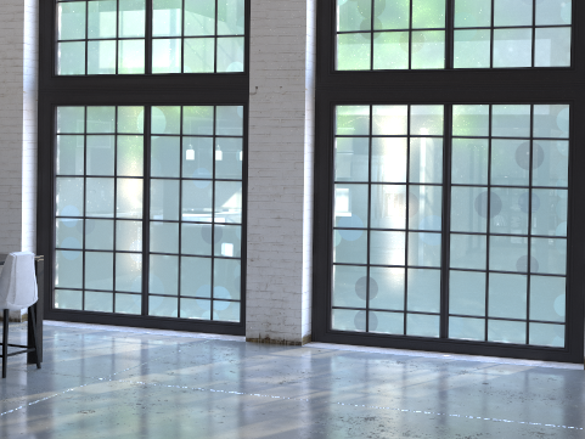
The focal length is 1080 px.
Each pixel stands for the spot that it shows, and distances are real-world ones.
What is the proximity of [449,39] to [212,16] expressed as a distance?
2.35 metres

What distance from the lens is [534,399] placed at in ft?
25.6

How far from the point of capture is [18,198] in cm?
1084

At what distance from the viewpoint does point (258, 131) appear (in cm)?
988

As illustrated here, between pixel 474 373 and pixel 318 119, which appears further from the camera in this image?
pixel 318 119

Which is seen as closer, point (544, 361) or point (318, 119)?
point (544, 361)

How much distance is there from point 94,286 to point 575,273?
475cm

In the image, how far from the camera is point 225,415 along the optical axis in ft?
23.4

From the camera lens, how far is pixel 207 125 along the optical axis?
1041 centimetres

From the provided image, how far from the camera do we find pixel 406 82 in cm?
963

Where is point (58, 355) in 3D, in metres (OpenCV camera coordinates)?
(-1.97, 1.15, 9.13)

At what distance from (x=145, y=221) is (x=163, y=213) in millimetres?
208

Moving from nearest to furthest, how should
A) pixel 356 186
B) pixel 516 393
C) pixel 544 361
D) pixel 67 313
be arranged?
pixel 516 393 < pixel 544 361 < pixel 356 186 < pixel 67 313

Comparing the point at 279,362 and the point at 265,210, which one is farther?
the point at 265,210

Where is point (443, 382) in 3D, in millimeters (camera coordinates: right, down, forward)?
(1153, 1244, 8329)

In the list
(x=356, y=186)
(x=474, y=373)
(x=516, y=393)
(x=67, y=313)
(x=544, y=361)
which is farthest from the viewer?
(x=67, y=313)

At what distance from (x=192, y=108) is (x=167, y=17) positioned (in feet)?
3.10

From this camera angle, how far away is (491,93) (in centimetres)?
936

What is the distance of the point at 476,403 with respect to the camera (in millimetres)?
7645

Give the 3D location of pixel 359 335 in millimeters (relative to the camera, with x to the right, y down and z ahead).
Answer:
(610, 1052, 9903)

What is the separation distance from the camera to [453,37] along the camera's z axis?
9.51 m

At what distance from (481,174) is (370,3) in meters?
1.86

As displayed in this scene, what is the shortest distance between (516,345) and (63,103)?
16.6 feet
